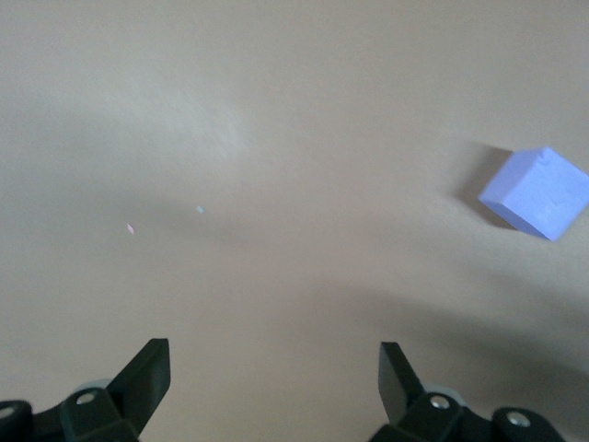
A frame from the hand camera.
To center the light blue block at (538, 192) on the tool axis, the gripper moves 22.4 centimeters to the right and 7.7 centimeters up.
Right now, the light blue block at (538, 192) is 28.5 centimeters from the gripper tips.
